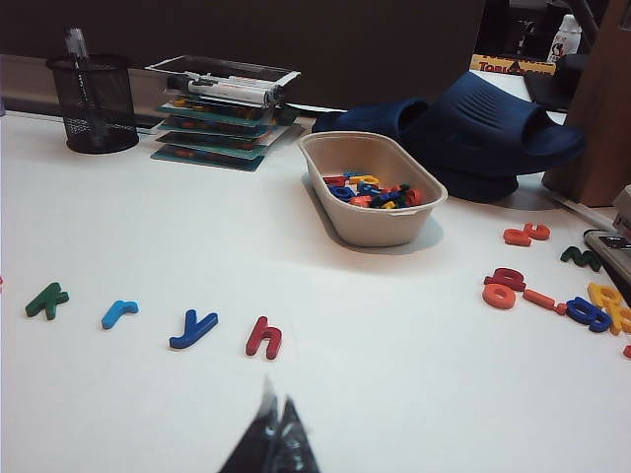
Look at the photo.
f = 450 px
Of the point at <104, 343> and the point at <260, 234>, the more distant from the viewpoint is the point at <260, 234>.
Depth comparison of the point at <311, 75> and the point at <495, 180>: the farther is the point at <311, 75>.
The point at <311, 75> and the point at <22, 143> sit about 389 mm from each other.
The picture puts the point at <22, 143> at a depth of 551 mm.
Relative to the camera, the point at <581, 239> sits at a depth of 446 mm.
The point at <55, 33> sits 686 mm from the camera.
